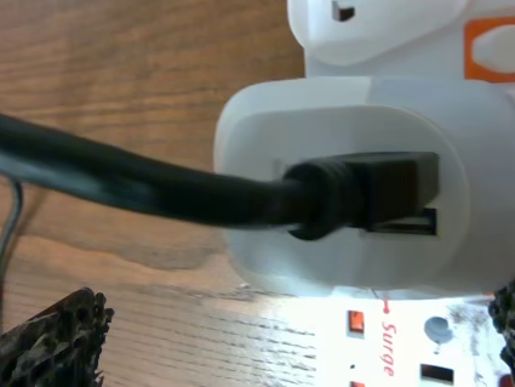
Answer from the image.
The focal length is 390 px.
sideways offset the white adapter at (296, 120) vs gripper
0.1 inches right.
find the forward offset of the white adapter at (296, 120) from the fingertips along the gripper's axis
Approximately 0.2 inches.
From the hand camera, give the white adapter at (296, 120)'s vertical offset from the gripper centerline.
1.8 inches up.
